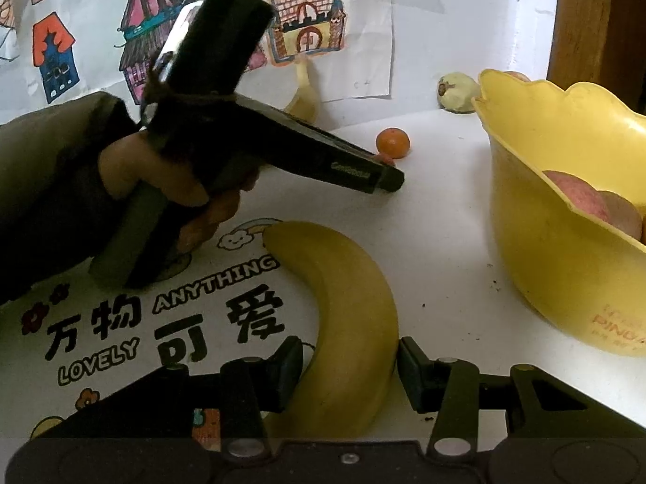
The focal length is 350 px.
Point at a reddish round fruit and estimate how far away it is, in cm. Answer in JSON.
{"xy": [394, 142], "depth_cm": 30.2}
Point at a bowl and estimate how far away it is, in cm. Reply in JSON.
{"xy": [608, 291], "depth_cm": 11.2}
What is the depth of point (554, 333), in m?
0.175
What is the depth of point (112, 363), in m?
0.165
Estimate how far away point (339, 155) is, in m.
0.169
